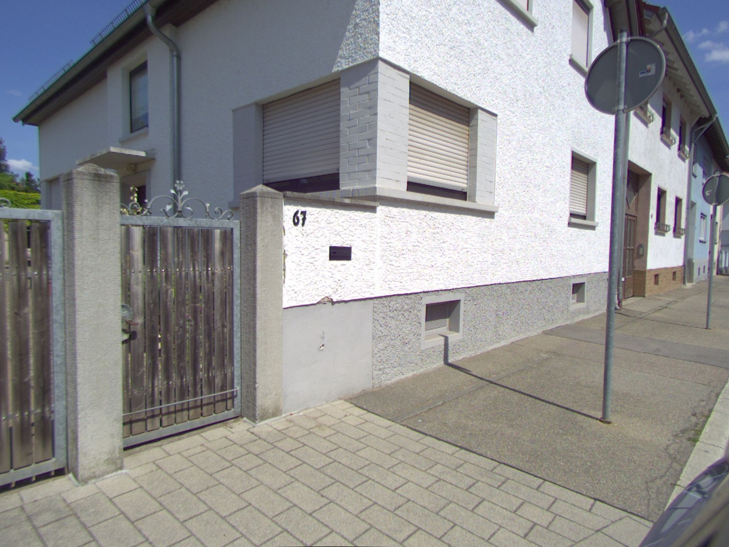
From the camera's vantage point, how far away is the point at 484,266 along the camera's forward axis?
6253 mm

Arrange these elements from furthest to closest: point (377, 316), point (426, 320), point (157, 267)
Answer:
point (426, 320), point (377, 316), point (157, 267)

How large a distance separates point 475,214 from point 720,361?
13.0 feet

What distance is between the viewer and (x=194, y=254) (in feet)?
10.8

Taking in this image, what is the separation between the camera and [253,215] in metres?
3.49

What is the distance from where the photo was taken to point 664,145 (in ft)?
49.4

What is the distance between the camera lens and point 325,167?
5.18 meters

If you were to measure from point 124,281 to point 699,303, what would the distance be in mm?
15253

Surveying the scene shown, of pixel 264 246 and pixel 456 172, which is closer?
pixel 264 246

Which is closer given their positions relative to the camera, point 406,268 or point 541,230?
point 406,268

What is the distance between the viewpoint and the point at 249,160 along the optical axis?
593cm

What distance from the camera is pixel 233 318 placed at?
3.55 metres

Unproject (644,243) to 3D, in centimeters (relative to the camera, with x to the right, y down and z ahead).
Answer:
(850, -88, 1438)

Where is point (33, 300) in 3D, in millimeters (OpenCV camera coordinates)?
(-1953, 151, 2548)

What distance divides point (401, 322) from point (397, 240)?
856 mm

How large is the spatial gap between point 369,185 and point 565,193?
17.6 feet

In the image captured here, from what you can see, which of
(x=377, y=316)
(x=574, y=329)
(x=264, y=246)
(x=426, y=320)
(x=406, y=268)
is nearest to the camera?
(x=264, y=246)

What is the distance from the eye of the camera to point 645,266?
14.4 m

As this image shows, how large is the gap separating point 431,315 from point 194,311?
3194mm

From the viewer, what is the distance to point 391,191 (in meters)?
4.58

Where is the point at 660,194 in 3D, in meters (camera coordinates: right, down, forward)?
(10.11, -2.60, 16.25)

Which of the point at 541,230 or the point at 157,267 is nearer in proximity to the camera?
the point at 157,267

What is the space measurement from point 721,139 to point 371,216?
25.7 m
